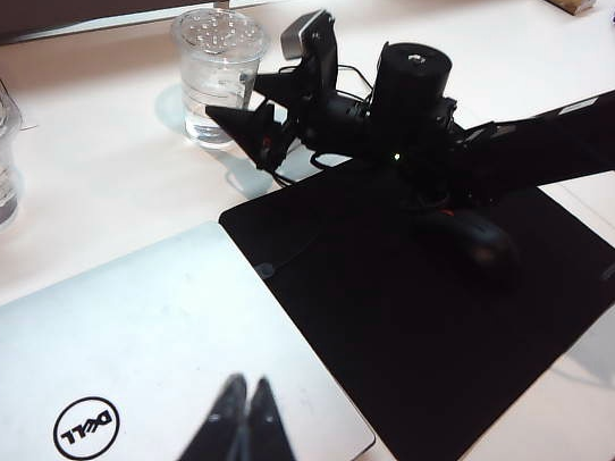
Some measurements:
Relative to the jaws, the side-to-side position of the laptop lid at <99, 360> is 13.6 cm to the left.
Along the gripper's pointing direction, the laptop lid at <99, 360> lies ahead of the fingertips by 19.8 cm.
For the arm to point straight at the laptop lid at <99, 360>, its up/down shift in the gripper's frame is 20.6 cm down.
